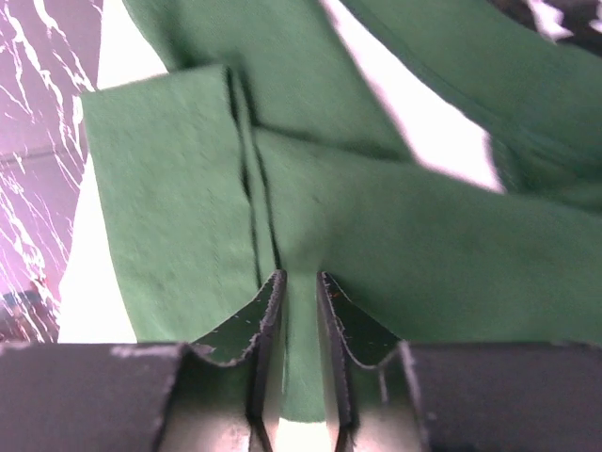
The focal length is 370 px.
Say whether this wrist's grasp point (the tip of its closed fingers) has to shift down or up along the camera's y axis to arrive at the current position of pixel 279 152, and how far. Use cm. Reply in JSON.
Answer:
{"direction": "up", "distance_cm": 4.8}

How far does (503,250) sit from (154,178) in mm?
145

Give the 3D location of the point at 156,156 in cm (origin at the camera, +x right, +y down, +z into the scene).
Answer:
(-6.7, -3.3, 16.5)

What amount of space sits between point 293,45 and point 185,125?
5.6 centimetres

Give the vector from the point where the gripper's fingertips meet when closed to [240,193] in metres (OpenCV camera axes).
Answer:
(-0.024, -0.034, 0.000)

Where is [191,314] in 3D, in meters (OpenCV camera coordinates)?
(-0.057, 0.043, 0.185)

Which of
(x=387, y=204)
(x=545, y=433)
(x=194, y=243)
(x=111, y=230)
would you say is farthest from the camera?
(x=111, y=230)

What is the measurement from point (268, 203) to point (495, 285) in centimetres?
8.4

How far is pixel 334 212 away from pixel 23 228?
1.075ft

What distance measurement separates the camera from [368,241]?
0.426 feet

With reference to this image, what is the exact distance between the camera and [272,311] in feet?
0.344

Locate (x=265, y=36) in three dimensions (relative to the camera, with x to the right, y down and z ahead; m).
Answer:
(-0.013, -0.066, 0.125)

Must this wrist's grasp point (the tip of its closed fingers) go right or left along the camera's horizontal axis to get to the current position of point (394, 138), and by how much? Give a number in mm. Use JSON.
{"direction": "right", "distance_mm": 30}

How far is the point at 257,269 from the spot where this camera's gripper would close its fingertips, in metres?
0.022

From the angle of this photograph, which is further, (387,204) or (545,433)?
(387,204)

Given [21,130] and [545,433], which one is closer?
[545,433]

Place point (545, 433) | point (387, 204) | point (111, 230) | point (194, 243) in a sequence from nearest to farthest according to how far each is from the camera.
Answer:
point (545, 433), point (387, 204), point (194, 243), point (111, 230)

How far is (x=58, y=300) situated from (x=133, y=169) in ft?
0.838

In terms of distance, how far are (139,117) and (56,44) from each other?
8.7 cm

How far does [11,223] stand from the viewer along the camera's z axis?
13.37 inches

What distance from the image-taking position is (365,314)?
9.5cm

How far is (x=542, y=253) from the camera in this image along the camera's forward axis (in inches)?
3.96

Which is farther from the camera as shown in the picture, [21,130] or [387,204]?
[21,130]

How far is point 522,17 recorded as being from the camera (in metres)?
0.089

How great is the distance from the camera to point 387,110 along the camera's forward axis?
11.4 centimetres

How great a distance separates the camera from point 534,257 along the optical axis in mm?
102

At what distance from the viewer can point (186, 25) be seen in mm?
137
